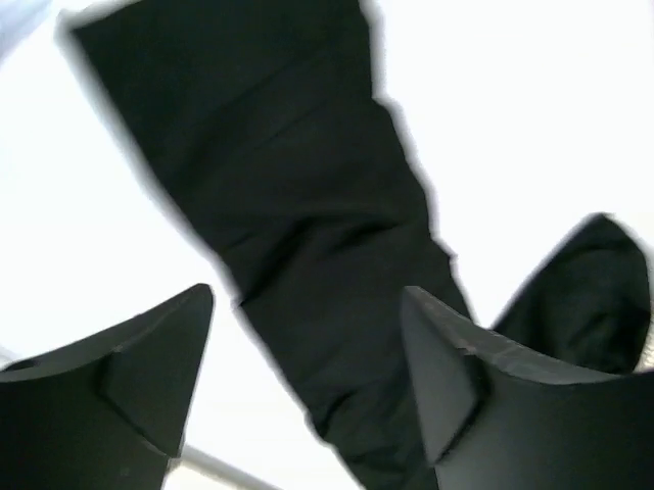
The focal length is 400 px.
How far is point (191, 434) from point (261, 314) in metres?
0.173

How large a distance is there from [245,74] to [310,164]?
86 mm

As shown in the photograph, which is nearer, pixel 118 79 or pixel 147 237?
pixel 118 79

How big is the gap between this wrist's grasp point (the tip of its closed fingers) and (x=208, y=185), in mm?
194

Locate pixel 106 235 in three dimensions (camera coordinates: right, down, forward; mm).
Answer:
(-169, -11, 316)

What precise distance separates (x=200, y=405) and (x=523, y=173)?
442 millimetres

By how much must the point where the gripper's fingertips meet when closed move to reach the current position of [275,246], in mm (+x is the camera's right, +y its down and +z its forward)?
(-33, -19, 207)

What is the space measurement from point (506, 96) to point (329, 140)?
0.203 metres

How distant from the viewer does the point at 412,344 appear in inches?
5.18

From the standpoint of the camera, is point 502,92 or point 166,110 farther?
point 502,92

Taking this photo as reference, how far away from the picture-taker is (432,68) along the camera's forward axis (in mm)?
360

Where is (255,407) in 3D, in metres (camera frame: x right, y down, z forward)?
(-0.072, 0.181, 0.455)

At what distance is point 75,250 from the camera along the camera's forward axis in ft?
1.026

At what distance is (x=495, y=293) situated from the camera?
0.533 m

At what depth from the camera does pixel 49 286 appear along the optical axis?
0.316 meters

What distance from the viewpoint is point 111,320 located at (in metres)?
0.347

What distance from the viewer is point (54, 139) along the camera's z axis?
0.276m

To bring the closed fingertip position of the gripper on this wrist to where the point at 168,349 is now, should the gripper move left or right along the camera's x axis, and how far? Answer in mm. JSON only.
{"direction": "left", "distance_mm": 36}

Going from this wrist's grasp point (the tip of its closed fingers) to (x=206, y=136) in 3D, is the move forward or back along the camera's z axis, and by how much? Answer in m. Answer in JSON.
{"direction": "forward", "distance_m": 0.149}

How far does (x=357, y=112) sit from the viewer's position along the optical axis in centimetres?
33.9

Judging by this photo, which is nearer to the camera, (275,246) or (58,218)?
(58,218)

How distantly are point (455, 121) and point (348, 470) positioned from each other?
1.575ft

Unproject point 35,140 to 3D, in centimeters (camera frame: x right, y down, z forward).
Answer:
(-19.5, -7.5, 27.2)

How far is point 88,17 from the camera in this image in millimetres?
255

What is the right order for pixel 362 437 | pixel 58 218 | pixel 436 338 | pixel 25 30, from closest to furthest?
pixel 436 338 < pixel 25 30 < pixel 58 218 < pixel 362 437

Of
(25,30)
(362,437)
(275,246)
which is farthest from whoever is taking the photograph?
(362,437)

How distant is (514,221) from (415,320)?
41.8 centimetres
